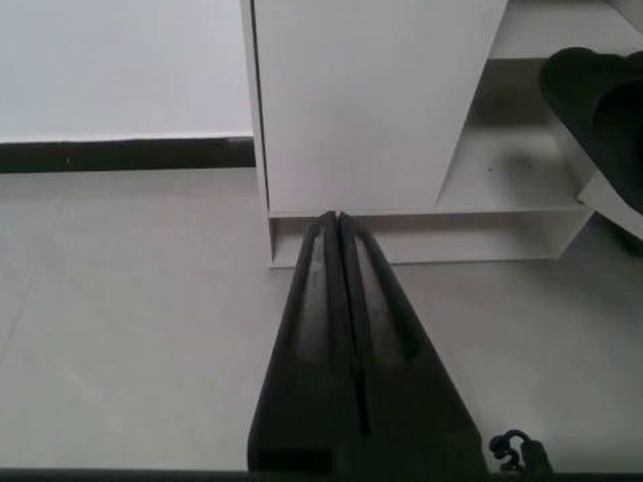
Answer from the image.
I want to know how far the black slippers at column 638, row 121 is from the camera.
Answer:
I'd say 32.5 centimeters.
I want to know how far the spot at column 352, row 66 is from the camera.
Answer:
I'd say 39.1 centimeters.
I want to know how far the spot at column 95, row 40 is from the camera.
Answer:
I'd say 56.7 centimeters.
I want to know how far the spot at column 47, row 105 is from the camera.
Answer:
I'd say 62.6 centimeters.
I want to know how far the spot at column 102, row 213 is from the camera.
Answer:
I'd say 66.9 centimeters.
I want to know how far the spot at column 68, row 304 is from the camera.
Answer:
I'd say 58.0 centimeters.
